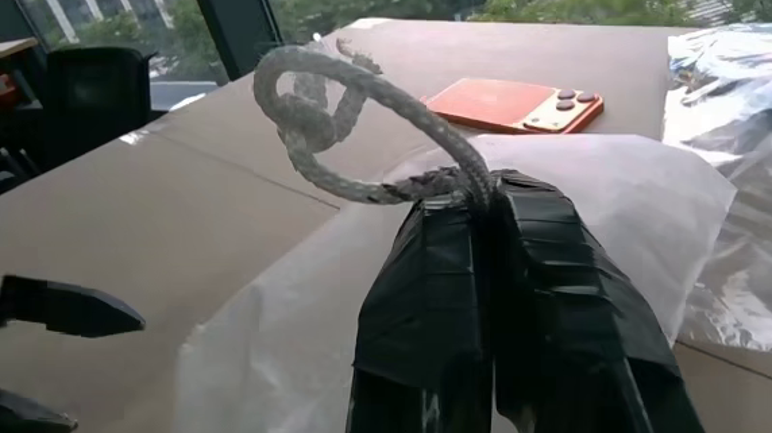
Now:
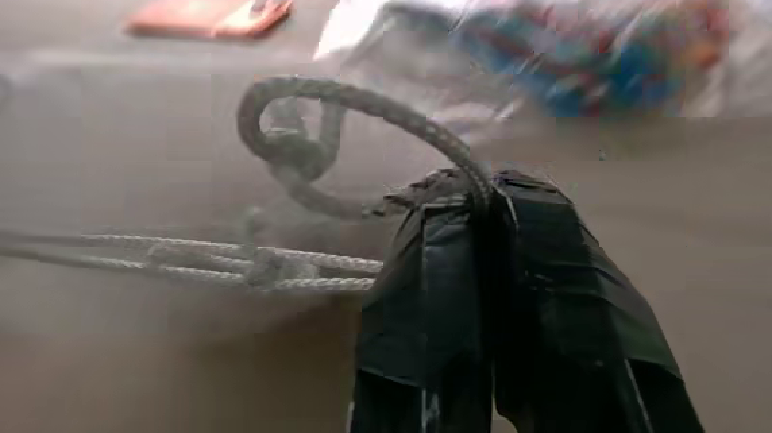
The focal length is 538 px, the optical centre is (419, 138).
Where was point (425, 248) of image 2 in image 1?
on the gripper
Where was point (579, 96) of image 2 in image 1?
out of view
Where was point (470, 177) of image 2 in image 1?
on the gripper
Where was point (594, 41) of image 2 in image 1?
out of view
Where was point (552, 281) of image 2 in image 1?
on the gripper
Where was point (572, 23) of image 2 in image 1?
out of view
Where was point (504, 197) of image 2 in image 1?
on the gripper
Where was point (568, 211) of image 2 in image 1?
on the gripper
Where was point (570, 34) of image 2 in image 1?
out of view
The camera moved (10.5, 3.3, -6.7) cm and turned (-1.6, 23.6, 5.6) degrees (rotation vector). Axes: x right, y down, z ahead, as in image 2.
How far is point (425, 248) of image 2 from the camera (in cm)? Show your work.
Match in image 1: it moves with the camera, so can't triangulate
Estimated depth ≈ 7.0 cm
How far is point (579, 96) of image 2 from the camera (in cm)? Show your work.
Match in image 1: out of view, so can't triangulate
Estimated depth ≈ 32.4 cm
